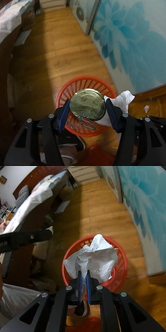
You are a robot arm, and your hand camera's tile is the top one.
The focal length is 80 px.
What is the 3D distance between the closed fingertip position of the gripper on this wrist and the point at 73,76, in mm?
492

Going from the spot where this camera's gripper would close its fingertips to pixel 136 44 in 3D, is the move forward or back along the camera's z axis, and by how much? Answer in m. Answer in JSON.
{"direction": "forward", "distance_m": 0.175}

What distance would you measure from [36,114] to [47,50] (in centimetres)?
56.0

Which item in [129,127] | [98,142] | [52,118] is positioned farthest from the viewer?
[98,142]

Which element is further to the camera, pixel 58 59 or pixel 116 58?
pixel 58 59

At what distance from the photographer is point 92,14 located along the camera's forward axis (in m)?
0.495

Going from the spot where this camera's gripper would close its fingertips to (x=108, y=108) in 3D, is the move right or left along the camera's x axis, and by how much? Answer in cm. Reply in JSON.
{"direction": "right", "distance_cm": 2.7}

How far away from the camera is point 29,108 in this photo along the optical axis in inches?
19.03

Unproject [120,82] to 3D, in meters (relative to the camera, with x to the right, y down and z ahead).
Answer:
(0.281, -0.003, 0.549)

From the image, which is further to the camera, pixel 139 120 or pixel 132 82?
pixel 132 82

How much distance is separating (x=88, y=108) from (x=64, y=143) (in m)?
0.418

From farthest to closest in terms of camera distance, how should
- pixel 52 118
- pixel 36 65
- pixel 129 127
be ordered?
pixel 36 65 → pixel 52 118 → pixel 129 127

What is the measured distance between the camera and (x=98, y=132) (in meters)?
0.283

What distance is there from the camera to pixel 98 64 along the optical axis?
675mm

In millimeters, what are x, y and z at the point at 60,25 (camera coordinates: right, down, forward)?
(-294, -726, 769)

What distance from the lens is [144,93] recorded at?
356 millimetres

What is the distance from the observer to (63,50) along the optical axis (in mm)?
663

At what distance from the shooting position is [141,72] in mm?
339

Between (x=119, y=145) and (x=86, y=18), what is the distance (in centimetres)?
90.9

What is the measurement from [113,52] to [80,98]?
523 mm

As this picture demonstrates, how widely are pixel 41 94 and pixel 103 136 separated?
58.0 centimetres

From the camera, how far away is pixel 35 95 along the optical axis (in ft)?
1.712

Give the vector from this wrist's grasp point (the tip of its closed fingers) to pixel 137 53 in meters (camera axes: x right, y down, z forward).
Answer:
(0.282, -0.192, 0.193)

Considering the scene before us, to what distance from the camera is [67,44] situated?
687 millimetres

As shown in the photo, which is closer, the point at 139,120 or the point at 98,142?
the point at 139,120

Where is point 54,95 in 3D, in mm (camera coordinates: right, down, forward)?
(-213, 90, 548)

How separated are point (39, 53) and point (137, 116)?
3.555ft
